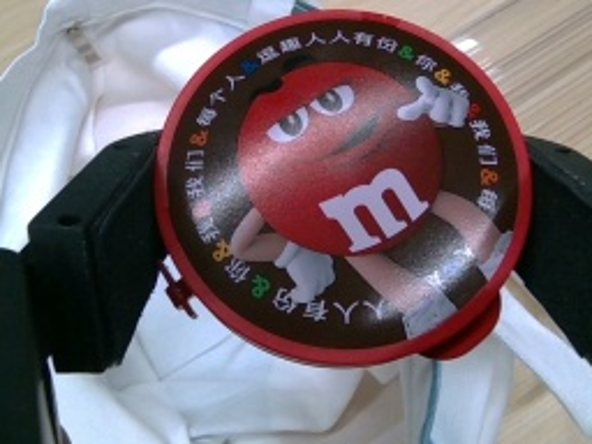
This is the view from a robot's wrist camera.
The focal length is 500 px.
Q1. width of the round red candy tin @ (345, 174)?
a: 6.7 cm
b: 1.5 cm
c: 3.2 cm
d: 0.7 cm
A1. a

